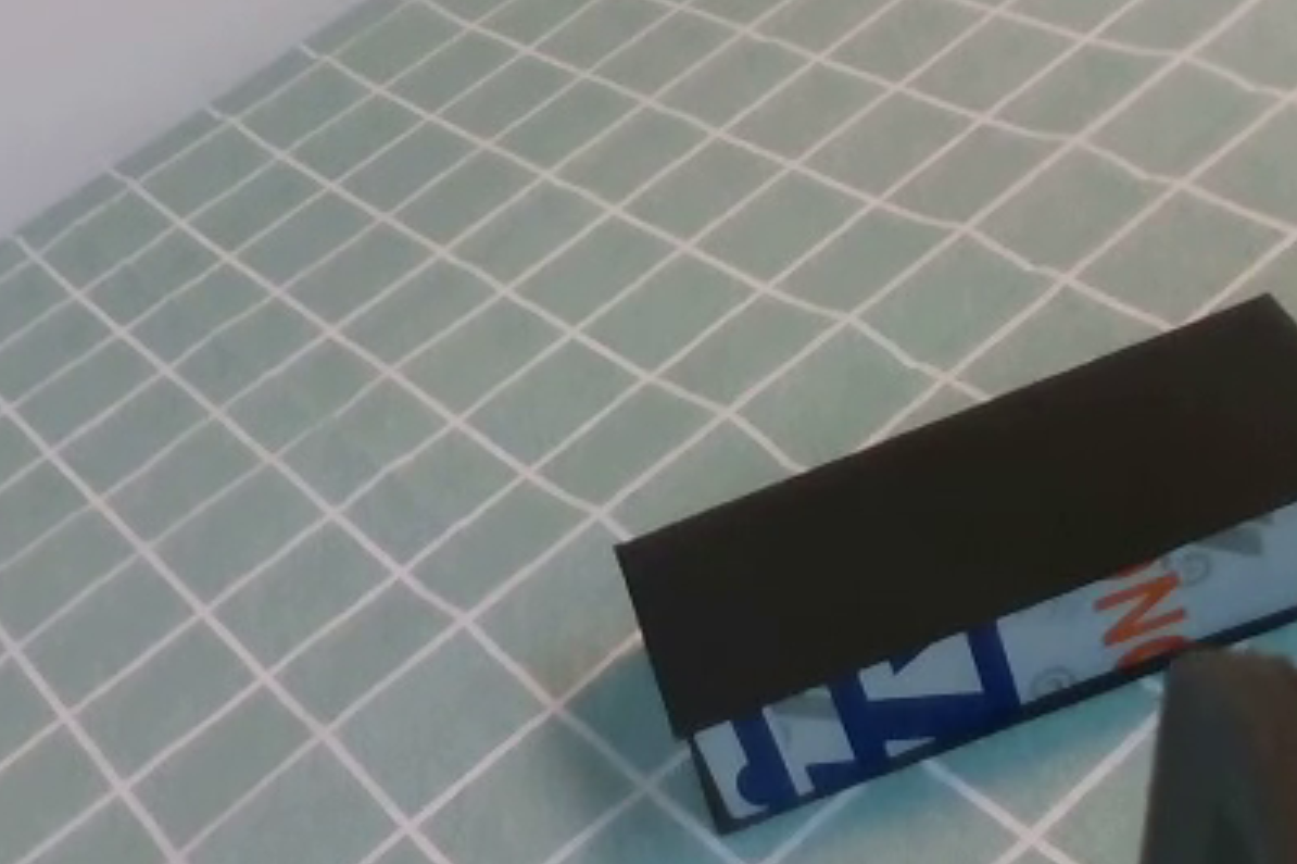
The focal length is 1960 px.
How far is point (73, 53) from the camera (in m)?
0.777
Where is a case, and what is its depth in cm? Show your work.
Position in the image: (1008, 533)
Edge pixels: (973, 410), (1081, 700)
Size in pixels = √((1081 - 973)² + (700 - 410)²) = 309 px
Physical size ≈ 7.4 cm
Distance from the camera = focal length × physical size / size in pixels = 1960 × 7.4 / 309 = 46.9 cm
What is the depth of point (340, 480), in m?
0.603
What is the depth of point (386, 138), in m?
0.749
